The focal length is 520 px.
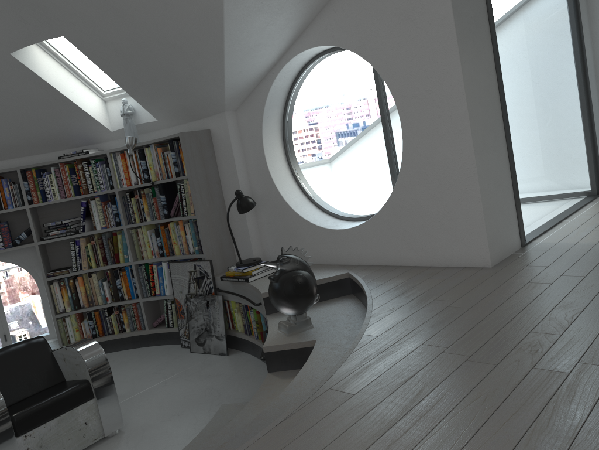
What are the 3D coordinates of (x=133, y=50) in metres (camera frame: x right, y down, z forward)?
(-1.31, -1.26, 4.09)

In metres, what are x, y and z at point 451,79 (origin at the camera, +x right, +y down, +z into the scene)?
(0.99, -0.84, 3.35)

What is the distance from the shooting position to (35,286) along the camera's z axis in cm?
2853

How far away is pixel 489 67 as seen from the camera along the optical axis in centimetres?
359

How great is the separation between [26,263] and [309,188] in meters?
16.5

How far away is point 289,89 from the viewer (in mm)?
4689

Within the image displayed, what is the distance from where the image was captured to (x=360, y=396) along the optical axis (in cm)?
201

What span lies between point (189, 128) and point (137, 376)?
93.4 inches

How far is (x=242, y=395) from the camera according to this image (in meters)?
3.83

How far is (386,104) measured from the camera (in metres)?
37.5

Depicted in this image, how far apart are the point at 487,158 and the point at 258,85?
2.10 metres

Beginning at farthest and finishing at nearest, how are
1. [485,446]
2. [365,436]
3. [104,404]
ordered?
[104,404] > [365,436] > [485,446]

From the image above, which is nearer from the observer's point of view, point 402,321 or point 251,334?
point 402,321

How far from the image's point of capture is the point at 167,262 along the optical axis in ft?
16.9

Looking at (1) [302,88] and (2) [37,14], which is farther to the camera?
(1) [302,88]

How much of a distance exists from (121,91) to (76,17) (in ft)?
4.68

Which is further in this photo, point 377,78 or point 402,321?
point 377,78

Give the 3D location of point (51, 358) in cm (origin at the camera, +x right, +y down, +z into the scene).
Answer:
(-178, 107, 374)

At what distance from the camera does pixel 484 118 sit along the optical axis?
11.5ft

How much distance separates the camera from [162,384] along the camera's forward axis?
4.31 m

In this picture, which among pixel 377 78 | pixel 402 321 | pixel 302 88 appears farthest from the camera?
pixel 302 88

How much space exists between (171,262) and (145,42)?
213cm

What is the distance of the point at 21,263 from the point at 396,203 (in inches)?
164
